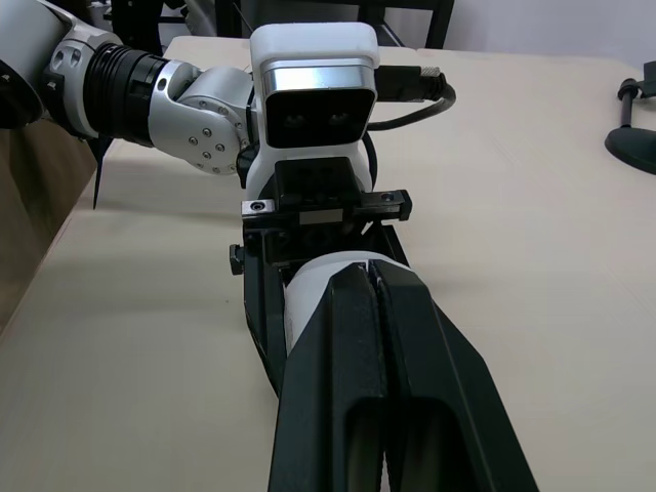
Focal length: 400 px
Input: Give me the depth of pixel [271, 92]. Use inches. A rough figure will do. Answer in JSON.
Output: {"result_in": 5}
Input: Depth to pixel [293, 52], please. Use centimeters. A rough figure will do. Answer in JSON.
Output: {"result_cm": 13}
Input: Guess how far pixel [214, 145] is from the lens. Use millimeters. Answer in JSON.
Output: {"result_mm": 242}
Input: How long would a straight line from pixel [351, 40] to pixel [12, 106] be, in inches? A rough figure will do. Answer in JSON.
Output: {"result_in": 9}
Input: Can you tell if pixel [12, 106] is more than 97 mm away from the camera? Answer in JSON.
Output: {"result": true}
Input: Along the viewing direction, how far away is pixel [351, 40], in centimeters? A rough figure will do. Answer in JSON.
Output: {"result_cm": 14}
